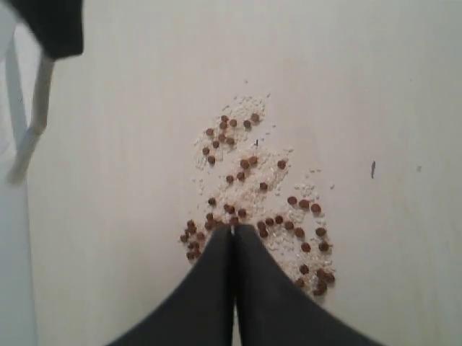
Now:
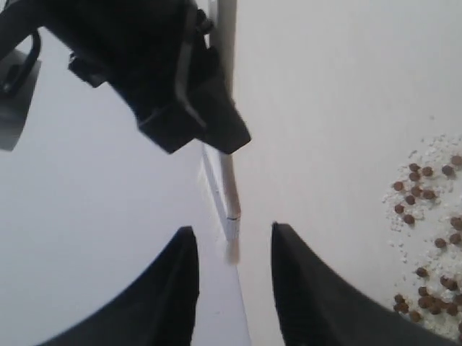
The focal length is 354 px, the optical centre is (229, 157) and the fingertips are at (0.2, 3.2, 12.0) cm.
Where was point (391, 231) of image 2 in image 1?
[196, 168]
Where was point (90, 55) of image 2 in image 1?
out of view
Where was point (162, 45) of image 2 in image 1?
out of view
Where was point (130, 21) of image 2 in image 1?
out of view
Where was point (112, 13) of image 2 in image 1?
out of view
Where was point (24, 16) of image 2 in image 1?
out of view
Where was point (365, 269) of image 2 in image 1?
[168, 201]
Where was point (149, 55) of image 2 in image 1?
out of view
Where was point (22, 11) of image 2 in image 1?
out of view
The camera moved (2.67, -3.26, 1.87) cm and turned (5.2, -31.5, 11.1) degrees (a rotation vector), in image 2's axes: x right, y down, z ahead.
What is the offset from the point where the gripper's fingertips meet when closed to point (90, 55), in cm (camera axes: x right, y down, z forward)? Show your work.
Same point in image 1: out of view, so can't triangulate
Depth by eye ≈ 14.7 cm
Right of the camera = (x − centre x) × depth / focal length = (90 − 229) × 14.7 / 354 = -5.8 cm
Down from the camera = (y − centre y) × depth / focal length = (55 − 157) × 14.7 / 354 = -4.2 cm
Offset = (right, down, depth) − fingertips = (-5.8, -4.2, 14.7) − (0.2, 3.2, 12.0) = (-6.0, -7.4, 2.7) cm
Is that point where the fingertips would close? no
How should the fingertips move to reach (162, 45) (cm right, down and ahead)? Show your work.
Same point in image 1: out of view, so can't triangulate
Depth by eye ≈ 15.2 cm
Right of the camera = (x − centre x) × depth / focal length = (162 − 229) × 15.2 / 354 = -2.9 cm
Down from the camera = (y − centre y) × depth / focal length = (45 − 157) × 15.2 / 354 = -4.8 cm
Offset = (right, down, depth) − fingertips = (-2.9, -4.8, 15.2) − (0.2, 3.2, 12.0) = (-3.1, -8.0, 3.2) cm
Is that point where the fingertips would close? no
